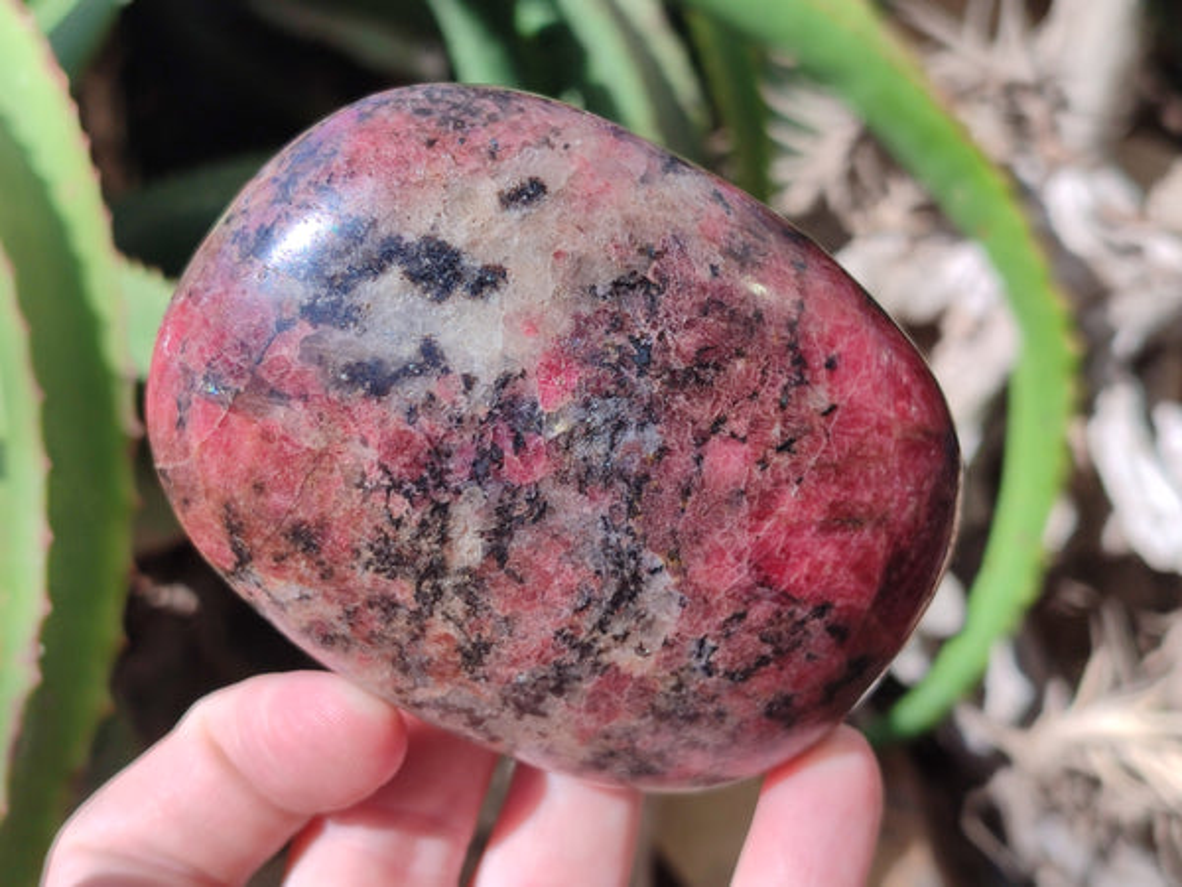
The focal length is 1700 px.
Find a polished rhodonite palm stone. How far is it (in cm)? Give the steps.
Position in the image: (550, 440)
Edges: (196, 257), (917, 617)
Size in pixels = √((917 − 196)² + (617 − 257)²) = 806 px
Physical size ≈ 8.3 cm
Distance from the camera = focal length × physical size ÷ size in pixels = 1700 × 8.3 ÷ 806 = 17.5 cm
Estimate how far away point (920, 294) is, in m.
0.241
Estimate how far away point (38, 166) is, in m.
0.193
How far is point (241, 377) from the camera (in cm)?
17.4
